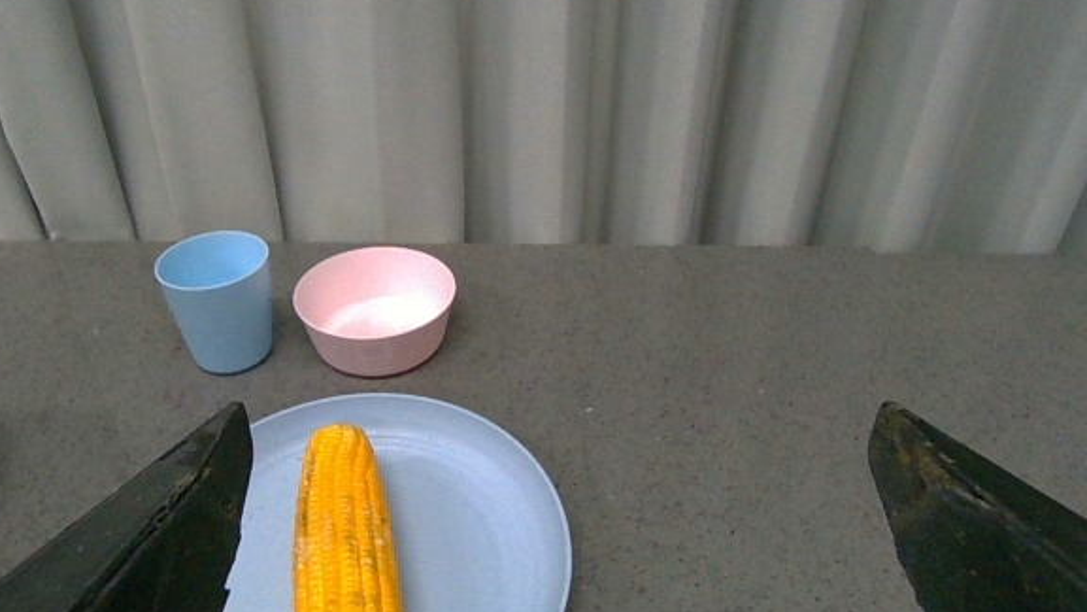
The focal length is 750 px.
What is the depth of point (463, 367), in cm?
55.1
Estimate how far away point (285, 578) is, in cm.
39.0
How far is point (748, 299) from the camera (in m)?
0.63
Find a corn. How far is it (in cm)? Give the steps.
Location: (350, 556)
Opposite edges: (293, 560), (397, 560)
Span in the image = 397 - 293 = 104 px
Real span ≈ 4.9 cm
Distance from the camera = focal length · real span / span in the image = 750 · 4.9 / 104 = 35.3 cm
